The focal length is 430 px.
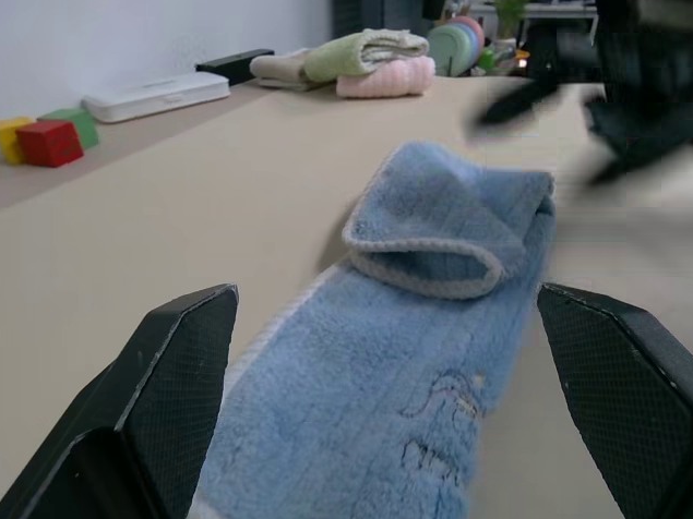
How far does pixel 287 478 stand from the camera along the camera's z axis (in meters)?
0.149

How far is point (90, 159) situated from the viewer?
0.470 m

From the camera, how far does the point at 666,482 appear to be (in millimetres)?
61

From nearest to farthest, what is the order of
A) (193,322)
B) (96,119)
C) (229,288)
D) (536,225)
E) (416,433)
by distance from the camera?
(193,322), (229,288), (416,433), (536,225), (96,119)

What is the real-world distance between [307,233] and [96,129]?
1.413 ft

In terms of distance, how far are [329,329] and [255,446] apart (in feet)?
0.220

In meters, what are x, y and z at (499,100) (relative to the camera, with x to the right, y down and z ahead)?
(0.103, -0.107, 0.287)

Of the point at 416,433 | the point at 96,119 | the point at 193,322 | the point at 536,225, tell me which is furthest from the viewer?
the point at 96,119

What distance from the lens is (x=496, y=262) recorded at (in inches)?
8.90

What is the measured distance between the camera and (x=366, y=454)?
0.508 feet

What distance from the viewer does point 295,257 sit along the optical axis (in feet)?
0.917

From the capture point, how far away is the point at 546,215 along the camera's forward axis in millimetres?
301

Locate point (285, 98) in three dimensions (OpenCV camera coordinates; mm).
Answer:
(-95, -252, 667)

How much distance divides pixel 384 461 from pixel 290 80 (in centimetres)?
65.6

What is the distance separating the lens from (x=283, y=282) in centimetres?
25.7

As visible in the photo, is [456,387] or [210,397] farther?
[456,387]

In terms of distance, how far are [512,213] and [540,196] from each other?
0.096ft

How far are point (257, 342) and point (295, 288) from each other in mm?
51

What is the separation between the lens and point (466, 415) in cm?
17.1

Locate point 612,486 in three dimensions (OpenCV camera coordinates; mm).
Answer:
(46, 40, 74)

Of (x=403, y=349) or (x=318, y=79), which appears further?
(x=318, y=79)

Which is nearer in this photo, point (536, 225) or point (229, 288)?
point (229, 288)

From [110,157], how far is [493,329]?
44.7cm
